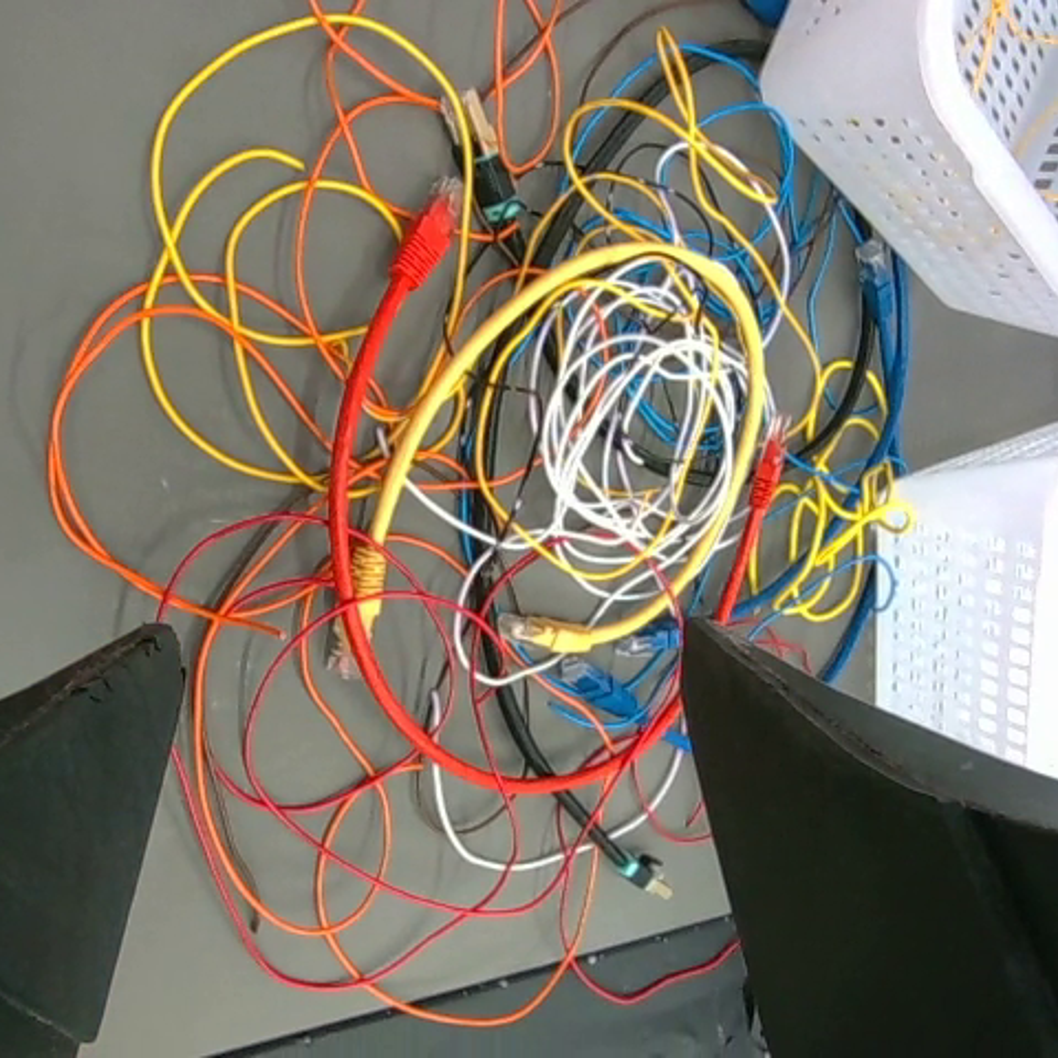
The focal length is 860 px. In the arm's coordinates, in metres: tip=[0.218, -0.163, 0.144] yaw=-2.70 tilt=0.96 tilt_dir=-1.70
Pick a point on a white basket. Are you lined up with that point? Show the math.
White basket: at (867, 78)
Spot straight below the gripper: (163, 557)
Error right in the image ≈ 0.229 m
Error up in the image ≈ 0.158 m
Image right, in the arm's axes = (cos(yaw), sin(yaw)) = (cos(-2.70), sin(-2.70)) = (-0.904, -0.427)
Image up, in the arm's axes = (-sin(yaw), cos(yaw)) = (0.427, -0.904)
Move = error right * image right + error up * image up = 0.229 * (-0.904, -0.427) + 0.158 * (0.427, -0.904) = (-0.140, -0.241) m
New position = tip + move = (0.218, -0.163) + (-0.140, -0.241) = (0.078, -0.404) m
Distance to move = sqrt((-0.140)^2 + (-0.241)^2) = 0.279 m
Lined up (within 0.02 m)? 0.279 >= 0.02, so no
